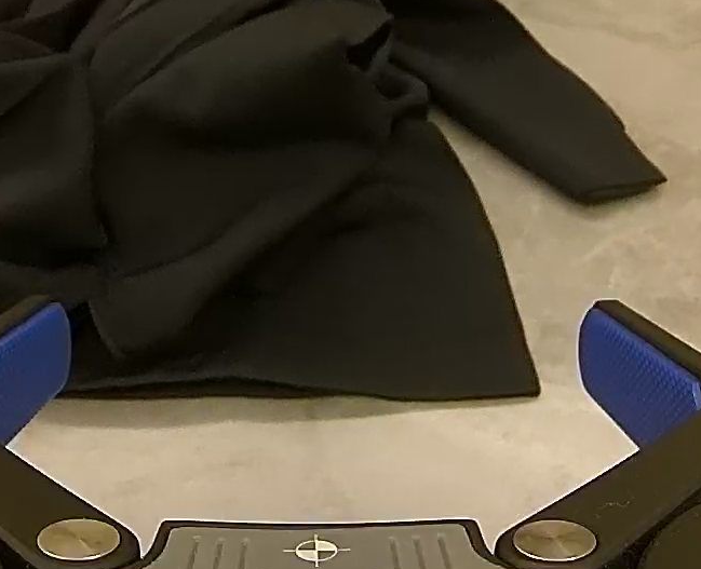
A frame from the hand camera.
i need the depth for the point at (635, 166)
I'd estimate 16.1 in.
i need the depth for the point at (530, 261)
I'd estimate 14.3 in.
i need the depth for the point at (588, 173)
I'd estimate 15.7 in.
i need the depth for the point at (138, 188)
I'd estimate 11.2 in.
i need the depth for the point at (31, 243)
I'd estimate 10.8 in.
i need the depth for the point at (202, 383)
I'd estimate 11.5 in.
